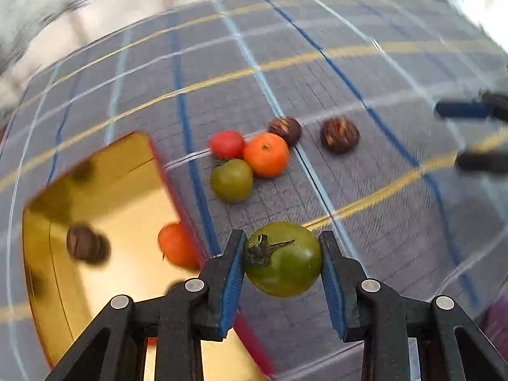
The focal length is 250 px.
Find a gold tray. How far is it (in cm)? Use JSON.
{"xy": [114, 189], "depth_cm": 22.7}
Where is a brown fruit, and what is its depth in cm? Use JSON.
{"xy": [84, 243], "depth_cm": 17.4}
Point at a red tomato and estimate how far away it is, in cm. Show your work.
Location: (226, 143)
Endpoints: (208, 144), (245, 144)
Apparent size = 245 − 208 = 37 px
True size ≈ 3.5 cm
Depth = focal length × true size ÷ apparent size = 250 × 3.5 ÷ 37 = 23.6 cm
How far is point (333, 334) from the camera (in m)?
0.17
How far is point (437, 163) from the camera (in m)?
0.25
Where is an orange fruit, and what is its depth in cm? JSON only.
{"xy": [176, 245], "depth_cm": 16.8}
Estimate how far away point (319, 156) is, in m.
0.25
